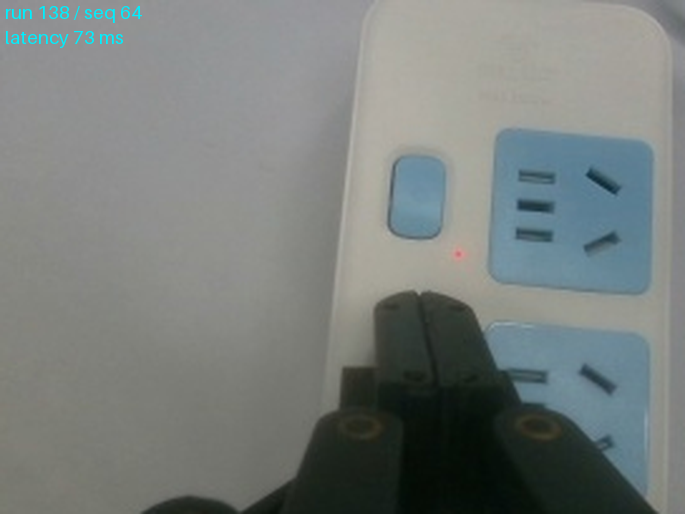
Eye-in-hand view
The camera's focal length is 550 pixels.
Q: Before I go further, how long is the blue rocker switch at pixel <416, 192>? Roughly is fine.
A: 18 mm.
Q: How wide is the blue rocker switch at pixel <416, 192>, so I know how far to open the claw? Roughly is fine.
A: 11 mm.
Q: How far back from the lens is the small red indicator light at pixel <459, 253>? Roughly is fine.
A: 114 mm.
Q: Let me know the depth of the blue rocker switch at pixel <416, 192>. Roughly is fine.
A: 116 mm.
